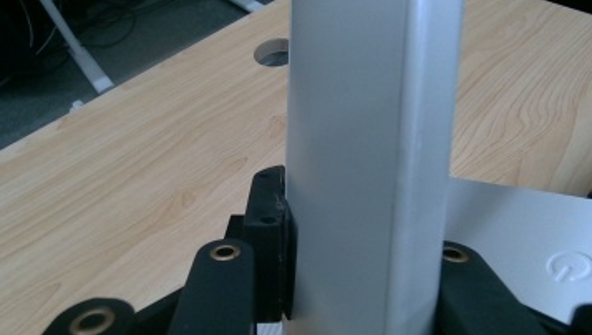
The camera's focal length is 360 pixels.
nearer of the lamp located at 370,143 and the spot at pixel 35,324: lamp located at 370,143
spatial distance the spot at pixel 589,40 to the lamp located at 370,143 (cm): 41
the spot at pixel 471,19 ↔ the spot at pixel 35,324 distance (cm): 47
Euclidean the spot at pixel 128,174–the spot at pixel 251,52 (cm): 18
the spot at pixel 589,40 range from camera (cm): 35
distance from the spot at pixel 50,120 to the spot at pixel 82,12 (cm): 77
